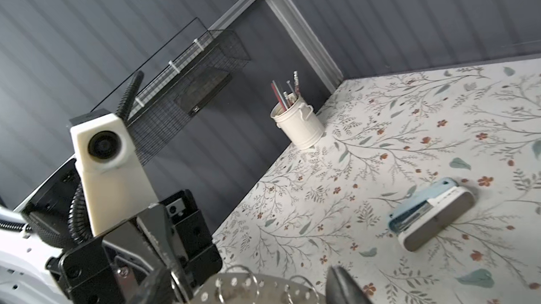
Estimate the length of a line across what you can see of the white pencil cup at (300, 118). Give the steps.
Real size ≈ 9.3 cm
Edges: (285, 133), (313, 108)
Size in pixels = sqrt((313 - 285)^2 + (133 - 108)^2) = 38 px
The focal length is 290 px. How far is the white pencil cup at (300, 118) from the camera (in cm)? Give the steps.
Distance from the camera = focal length * real size / size in pixels = 290 * 9.3 / 38 = 71.0 cm
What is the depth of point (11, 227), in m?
0.365
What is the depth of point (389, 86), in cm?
69.3
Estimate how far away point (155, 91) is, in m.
0.758
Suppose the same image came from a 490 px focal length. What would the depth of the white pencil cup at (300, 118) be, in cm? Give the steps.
Distance from the camera = focal length * real size / size in pixels = 490 * 9.3 / 38 = 119.9 cm
